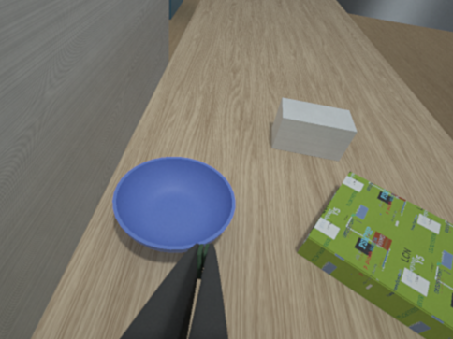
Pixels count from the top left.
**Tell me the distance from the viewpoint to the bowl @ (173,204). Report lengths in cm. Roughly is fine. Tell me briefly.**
Around 28 cm.

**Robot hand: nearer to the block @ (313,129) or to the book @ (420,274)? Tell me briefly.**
Nearer: the book

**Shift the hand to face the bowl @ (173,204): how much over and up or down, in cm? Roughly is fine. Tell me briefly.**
4 cm left and 1 cm up, roughly.

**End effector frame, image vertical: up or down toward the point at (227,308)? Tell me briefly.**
That's a move down.

